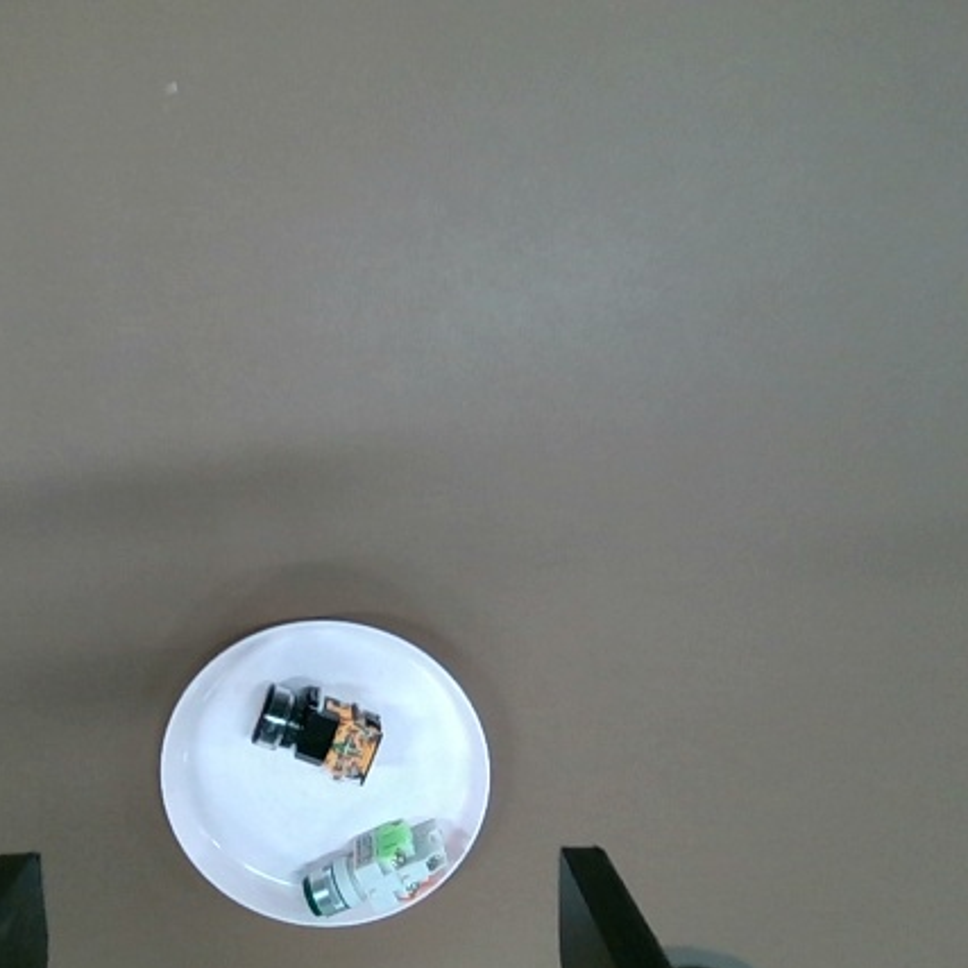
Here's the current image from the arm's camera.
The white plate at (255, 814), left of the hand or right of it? Left
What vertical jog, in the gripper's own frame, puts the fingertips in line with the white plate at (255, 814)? Down 0.134 m
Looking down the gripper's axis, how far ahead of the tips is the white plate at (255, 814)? ~0.331 m
